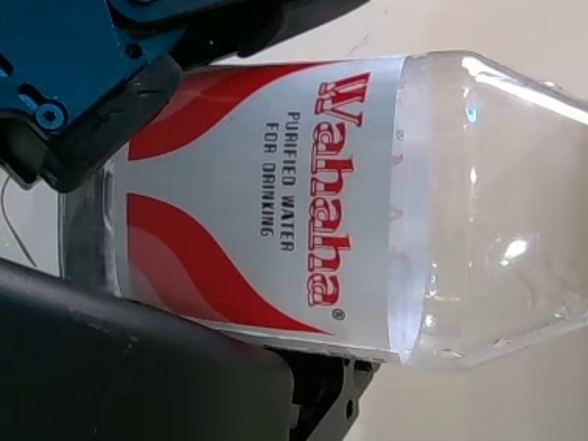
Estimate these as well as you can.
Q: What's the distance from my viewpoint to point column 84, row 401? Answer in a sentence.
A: The camera is separated from point column 84, row 401 by 2.5 in.
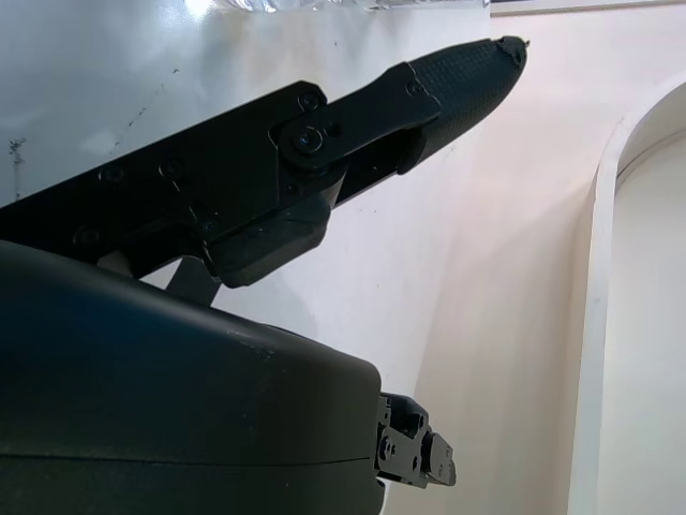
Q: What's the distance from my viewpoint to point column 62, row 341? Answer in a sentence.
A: The camera is separated from point column 62, row 341 by 1.9 in.
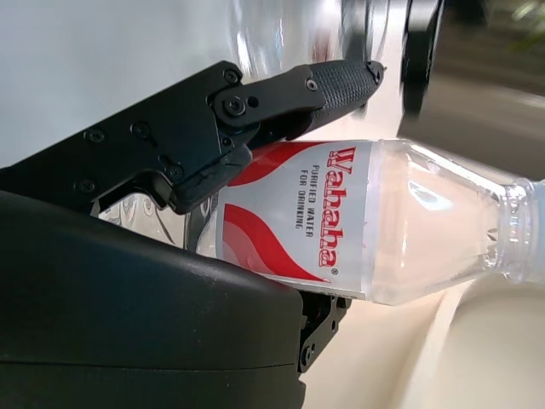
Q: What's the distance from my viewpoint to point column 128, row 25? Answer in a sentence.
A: The camera is separated from point column 128, row 25 by 6.4 in.
